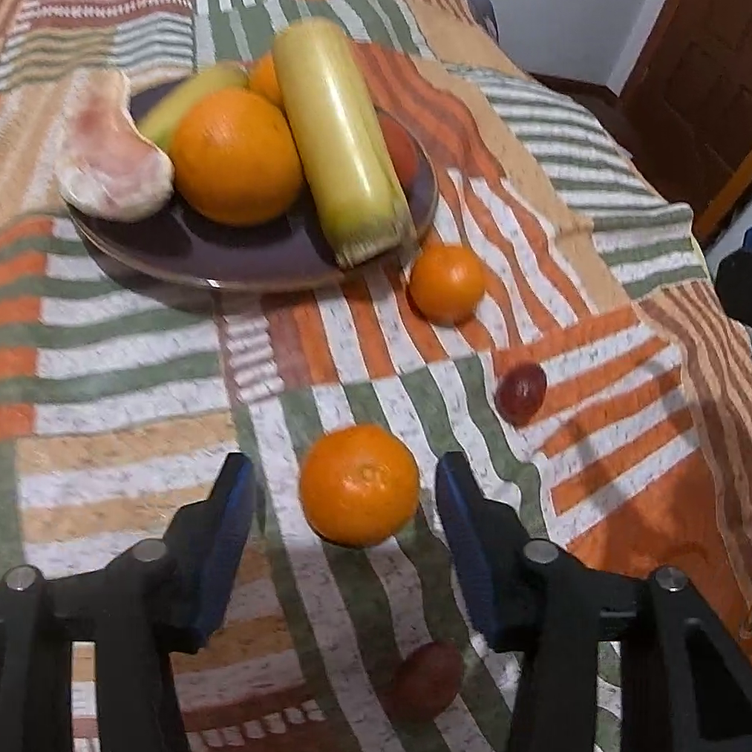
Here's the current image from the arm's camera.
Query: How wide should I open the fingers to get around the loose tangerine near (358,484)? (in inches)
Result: around 1.4 in
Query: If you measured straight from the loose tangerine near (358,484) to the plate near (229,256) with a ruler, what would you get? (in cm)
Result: around 11.3 cm
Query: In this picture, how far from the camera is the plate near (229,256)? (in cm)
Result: around 18.6 cm
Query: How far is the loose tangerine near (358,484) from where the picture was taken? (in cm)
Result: around 12.3 cm
